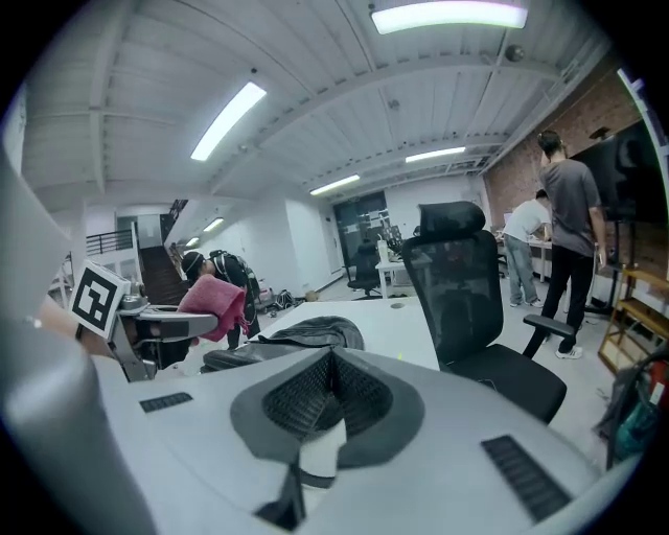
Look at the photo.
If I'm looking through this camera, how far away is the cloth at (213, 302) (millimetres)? Roughly 183 millimetres from the viewpoint.
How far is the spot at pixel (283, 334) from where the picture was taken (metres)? That's 0.444 metres.
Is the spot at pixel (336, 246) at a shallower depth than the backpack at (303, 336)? No
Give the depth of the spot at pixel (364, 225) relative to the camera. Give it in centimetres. Depth: 465.1 centimetres.
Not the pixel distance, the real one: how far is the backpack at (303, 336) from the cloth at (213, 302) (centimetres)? Estimated: 31.1 centimetres.
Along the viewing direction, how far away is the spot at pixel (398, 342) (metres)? It's roughly 0.377 metres from the lens.
